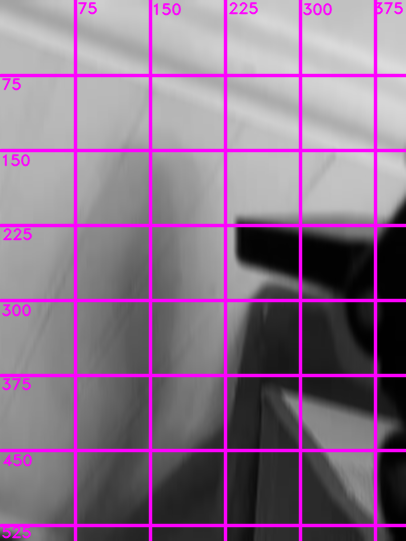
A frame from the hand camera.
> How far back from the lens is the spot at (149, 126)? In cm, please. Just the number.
45
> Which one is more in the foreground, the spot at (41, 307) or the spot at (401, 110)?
spot at (401, 110)
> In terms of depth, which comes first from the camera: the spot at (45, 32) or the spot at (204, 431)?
spot at (45, 32)
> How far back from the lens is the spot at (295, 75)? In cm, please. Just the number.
40
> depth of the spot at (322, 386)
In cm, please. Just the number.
51
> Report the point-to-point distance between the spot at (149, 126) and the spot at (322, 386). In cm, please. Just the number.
16
